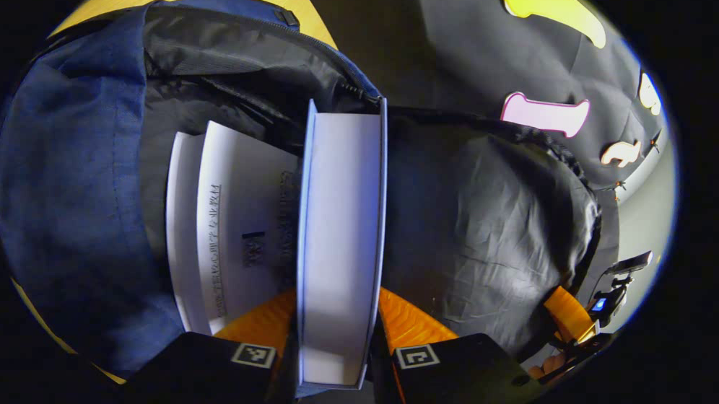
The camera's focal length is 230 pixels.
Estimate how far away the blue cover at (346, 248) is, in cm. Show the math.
Real size ≈ 3.3 cm
Edges: (297, 247), (382, 250)
Size in the image = √((382 - 297)² + (250 - 247)²) = 85 px
Distance from the camera = focal length · real size / size in the image = 230 · 3.3 / 85 = 8.9 cm
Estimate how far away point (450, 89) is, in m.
0.41
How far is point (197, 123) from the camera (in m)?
0.12
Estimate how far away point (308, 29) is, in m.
0.28
